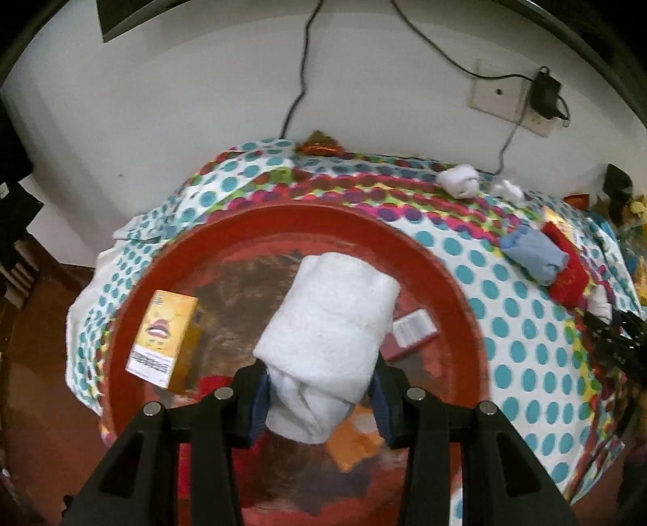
Roughly how far is pixel (x=198, y=334) from pixel (x=154, y=106) in the actual scene, in cm? Number only.
42.2
Estimate the real-world distance between pixel (x=344, y=405) and pixel (x=201, y=342). Measure in cm. Number only.
16.4
What distance is there between pixel (x=377, y=111) and pixel (x=127, y=298), in cm? Number only.
39.8
Pixel (x=377, y=111) and pixel (x=183, y=430): which one is nearer to the camera?
pixel (x=183, y=430)
Pixel (x=154, y=106) or pixel (x=198, y=334), which one's closer?
pixel (x=198, y=334)
From where this photo was taken, how far away is pixel (x=201, y=342), in cm? Number only.
20.3
what depth is pixel (x=344, y=405) at
Measure in cm. Number only.
8.9
Estimate how far from the lens pixel (x=127, y=298) is. Measure in cm. Number only.
18.8
